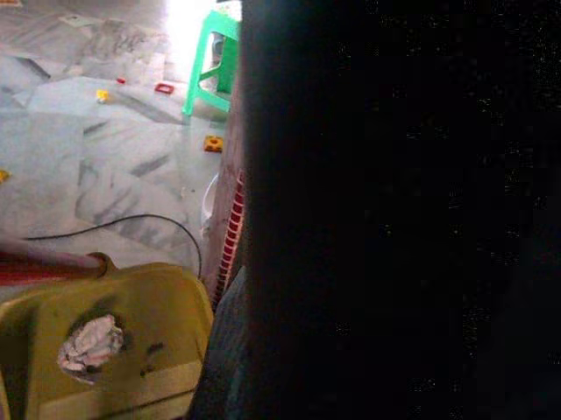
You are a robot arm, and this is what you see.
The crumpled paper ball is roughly 73 millimetres across.
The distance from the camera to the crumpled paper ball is 580 millimetres.
